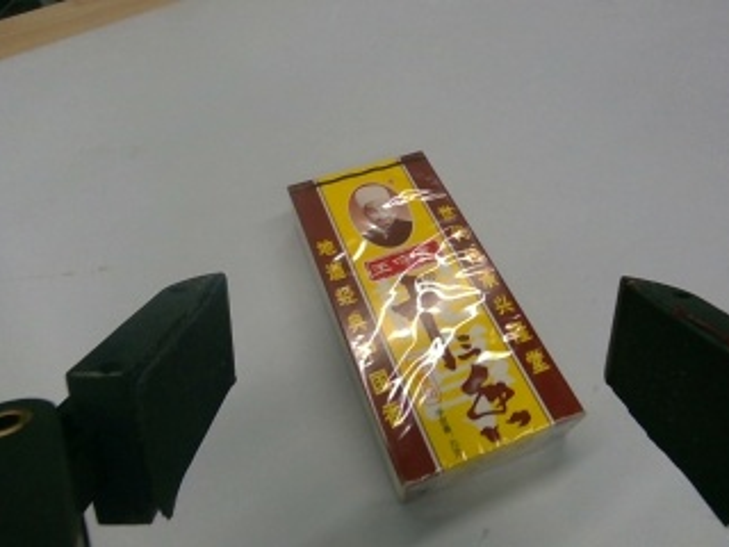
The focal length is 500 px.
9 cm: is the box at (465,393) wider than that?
no
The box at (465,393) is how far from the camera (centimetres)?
14.5 cm
